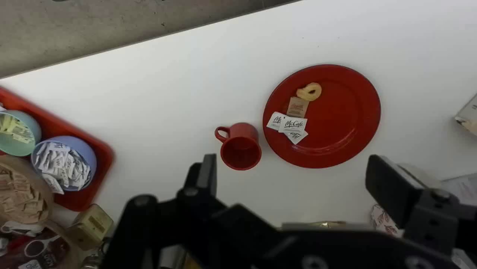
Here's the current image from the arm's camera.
- Taking the red tray seen at (75, 200) as the fixed target, in which direction, right or left, must the small red cup travel within the frame?
= left
- Does the red plate seen at (343, 114) come in narrower than 40 cm? (yes/no)
= Yes
- hey, in this photo is the small red cup on the left or right side of the red plate seen at (343, 114)?
= left
- Looking at the frame, which way is the red tray seen at (75, 200) from the small red cup, up or down?
= down
- Up or down: where is the red plate seen at (343, 114) in the image relative to the red tray seen at (75, 200)?
= up
